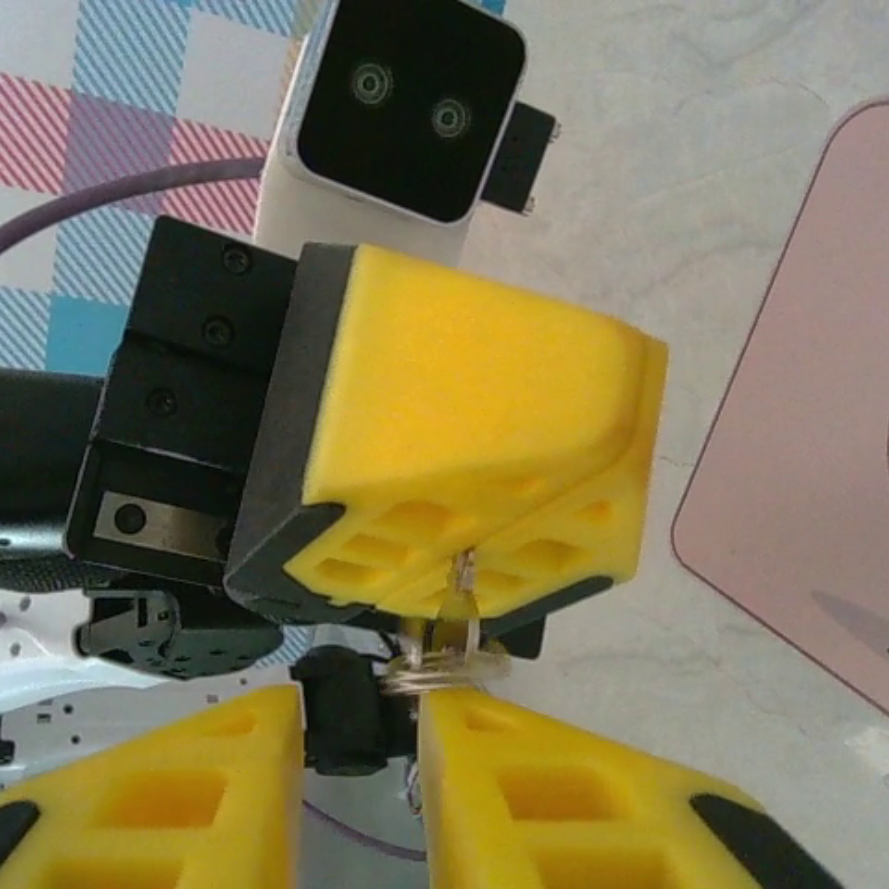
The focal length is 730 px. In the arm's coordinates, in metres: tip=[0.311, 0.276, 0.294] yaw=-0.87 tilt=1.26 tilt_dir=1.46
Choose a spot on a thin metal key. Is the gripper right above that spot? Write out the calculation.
Thin metal key: pixel (465, 589)
Spot straight below the gripper: right of the picture
Offset right in the picture ≈ 0.004 m
Offset up in the picture ≈ 0.017 m
Picture right, in the arm's axes = (cos(yaw), sin(yaw)) = (cos(-0.87), sin(-0.87)) = (0.645, -0.764)
Picture up, in the arm's axes = (-sin(yaw), cos(yaw)) = (0.764, 0.645)
Move = offset right * picture right + offset up * picture up = 0.004 * (0.645, -0.764) + 0.017 * (0.764, 0.645) = (0.016, 0.008) m
New position = tip + move = (0.311, 0.276) + (0.016, 0.008) = (0.327, 0.284) m
Distance to move = sqrt(0.016^2 + 0.008^2) = 0.018 m
Lined up (within 0.02 m)? 0.018 < 0.02, so yes
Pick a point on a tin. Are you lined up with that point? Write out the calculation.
Tin: pixel (856, 447)
Spot straight below the gripper: right of the picture
Offset right in the picture ≈ -0.045 m
Offset up in the picture ≈ 0.074 m
Picture right, in the arm's axes = (cos(yaw), sin(yaw)) = (cos(-0.87), sin(-0.87)) = (0.645, -0.764)
Picture up, in the arm's axes = (-sin(yaw), cos(yaw)) = (0.764, 0.645)
Move = offset right * picture right + offset up * picture up = -0.045 * (0.645, -0.764) + 0.074 * (0.764, 0.645) = (0.028, 0.082) m
New position = tip + move = (0.311, 0.276) + (0.028, 0.082) = (0.339, 0.358) m
Distance to move = sqrt(0.028^2 + 0.082^2) = 0.087 m
Lined up (within 0.02 m)? 0.087 >= 0.02, so no
